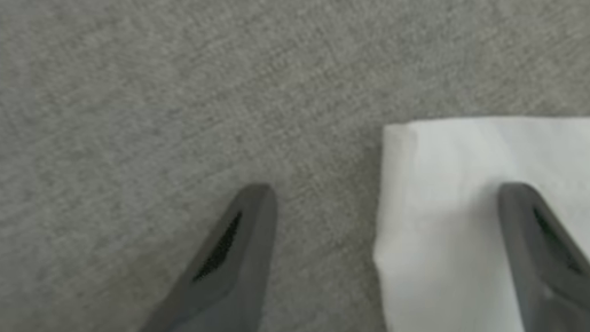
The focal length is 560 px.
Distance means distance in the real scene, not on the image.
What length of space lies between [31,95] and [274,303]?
0.055m

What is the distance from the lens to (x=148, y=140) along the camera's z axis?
0.106m

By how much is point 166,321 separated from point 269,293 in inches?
1.03

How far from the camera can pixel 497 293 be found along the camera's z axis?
10.3 centimetres

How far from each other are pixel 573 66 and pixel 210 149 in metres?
0.073

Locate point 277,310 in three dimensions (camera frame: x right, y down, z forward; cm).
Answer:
(-0.3, 2.6, 10.3)

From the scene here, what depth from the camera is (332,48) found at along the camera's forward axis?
10.7 cm

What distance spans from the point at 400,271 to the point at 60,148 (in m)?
0.064

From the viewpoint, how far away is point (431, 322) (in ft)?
0.341

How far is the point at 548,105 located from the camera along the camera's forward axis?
10.5cm

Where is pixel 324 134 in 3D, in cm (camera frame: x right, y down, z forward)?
(0.6, -0.6, 10.6)

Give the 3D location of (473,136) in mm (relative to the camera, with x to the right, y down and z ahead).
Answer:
(34, -6, 104)

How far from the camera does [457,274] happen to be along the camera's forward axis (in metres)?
0.104

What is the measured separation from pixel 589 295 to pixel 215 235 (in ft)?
0.189

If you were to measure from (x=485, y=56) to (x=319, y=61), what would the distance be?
33mm

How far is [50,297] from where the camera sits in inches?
4.09

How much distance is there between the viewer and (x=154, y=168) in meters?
0.105

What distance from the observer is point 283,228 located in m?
0.104
